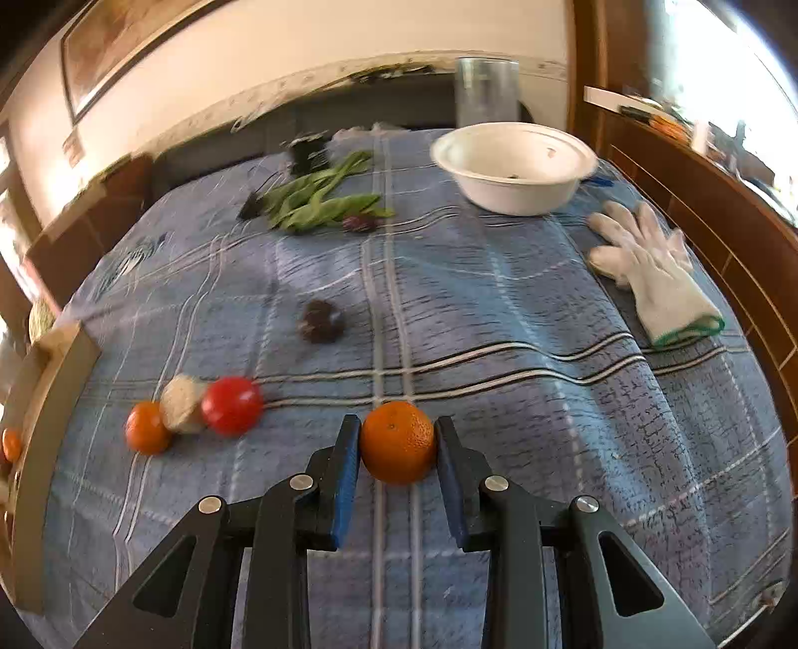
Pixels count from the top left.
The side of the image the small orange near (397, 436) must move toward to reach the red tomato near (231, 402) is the left.
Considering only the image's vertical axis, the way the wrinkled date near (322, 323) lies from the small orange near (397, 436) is up.
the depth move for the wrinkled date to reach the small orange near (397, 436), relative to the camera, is closer
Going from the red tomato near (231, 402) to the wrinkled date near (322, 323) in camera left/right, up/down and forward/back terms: 3.8cm to the right, 3.8cm up and 3.6cm forward.
